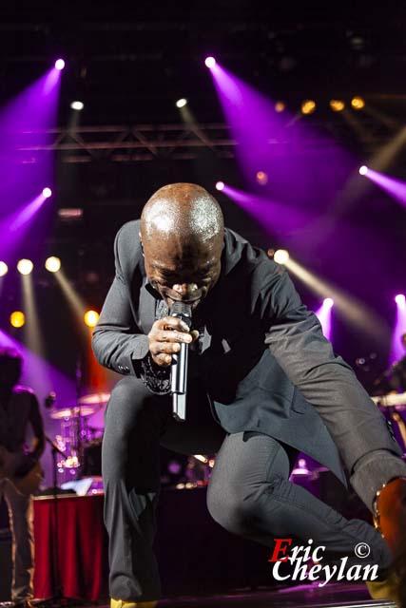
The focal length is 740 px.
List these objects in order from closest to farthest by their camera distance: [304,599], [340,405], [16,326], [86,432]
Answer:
[340,405] < [304,599] < [86,432] < [16,326]

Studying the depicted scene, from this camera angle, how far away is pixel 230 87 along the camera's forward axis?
11.2 meters

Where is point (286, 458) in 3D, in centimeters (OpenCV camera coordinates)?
(34, 63, 304)

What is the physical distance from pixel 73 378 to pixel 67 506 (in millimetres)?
8233

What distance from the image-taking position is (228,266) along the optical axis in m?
2.84

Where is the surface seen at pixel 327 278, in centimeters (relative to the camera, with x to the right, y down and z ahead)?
(240, -49, 1434)

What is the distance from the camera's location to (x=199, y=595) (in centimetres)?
627

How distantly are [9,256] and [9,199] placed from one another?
104 centimetres

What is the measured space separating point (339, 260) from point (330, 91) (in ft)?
13.7

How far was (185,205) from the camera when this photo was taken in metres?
2.55

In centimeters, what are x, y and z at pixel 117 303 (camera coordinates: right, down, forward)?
(-35, 0, 304)

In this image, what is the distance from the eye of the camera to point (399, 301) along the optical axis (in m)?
14.5

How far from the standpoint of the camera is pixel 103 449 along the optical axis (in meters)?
2.92

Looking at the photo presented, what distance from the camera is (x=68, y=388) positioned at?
15.0 meters

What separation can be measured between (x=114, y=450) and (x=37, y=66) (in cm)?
900

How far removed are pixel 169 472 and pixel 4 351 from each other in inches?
138

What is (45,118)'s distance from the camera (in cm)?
1144

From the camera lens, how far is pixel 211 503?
2.93 meters

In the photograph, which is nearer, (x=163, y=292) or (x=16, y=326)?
(x=163, y=292)

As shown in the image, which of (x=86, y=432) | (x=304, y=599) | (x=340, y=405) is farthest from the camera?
(x=86, y=432)

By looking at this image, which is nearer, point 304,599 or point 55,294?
point 304,599

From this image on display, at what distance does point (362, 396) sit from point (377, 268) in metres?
12.4

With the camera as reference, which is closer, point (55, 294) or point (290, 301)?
point (290, 301)
